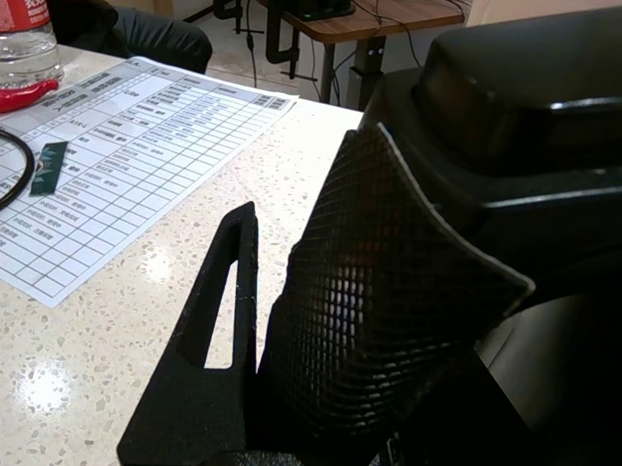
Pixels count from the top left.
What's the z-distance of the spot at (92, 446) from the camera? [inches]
7.7
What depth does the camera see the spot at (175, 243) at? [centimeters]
29.8
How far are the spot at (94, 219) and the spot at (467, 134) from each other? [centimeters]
30.2
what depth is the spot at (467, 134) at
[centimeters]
5.1
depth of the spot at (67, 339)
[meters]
0.235
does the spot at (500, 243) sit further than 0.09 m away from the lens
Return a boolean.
False
